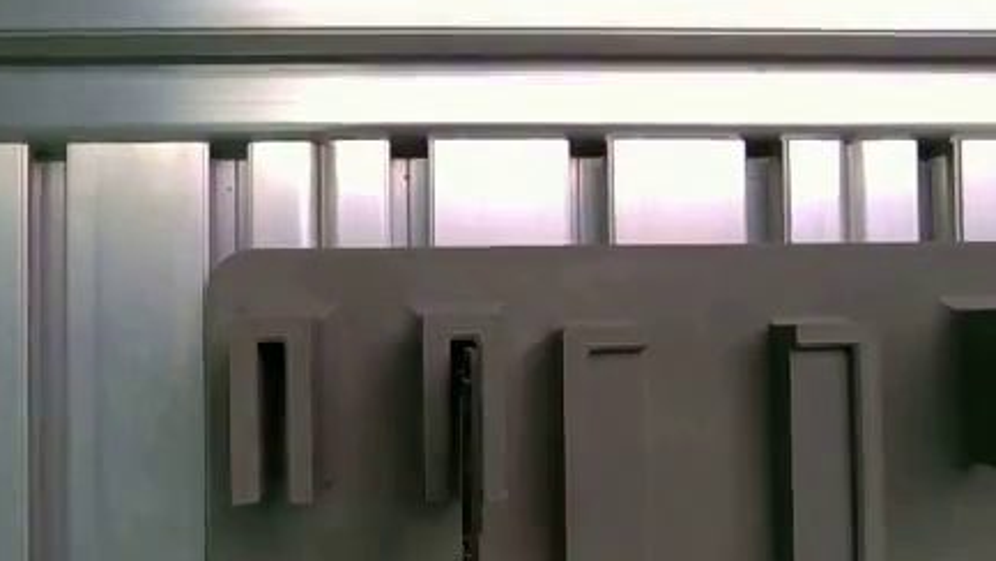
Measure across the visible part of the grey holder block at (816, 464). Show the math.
Physical size ≈ 2.0 cm
Opposite edges: (779, 466), (883, 463)
Size in the image = sqrt((883 - 779)^2 + (466 - 463)^2) = 104 px
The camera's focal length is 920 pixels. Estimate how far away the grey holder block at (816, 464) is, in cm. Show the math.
Distance = focal length * physical size / size in the image = 920 * 2.0 / 104 = 17.7 cm
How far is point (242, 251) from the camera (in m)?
0.192
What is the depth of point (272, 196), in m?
0.199
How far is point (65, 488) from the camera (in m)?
0.196
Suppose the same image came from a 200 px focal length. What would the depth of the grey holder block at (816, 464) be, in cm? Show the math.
Distance = focal length * physical size / size in the image = 200 * 2.0 / 104 = 3.8 cm
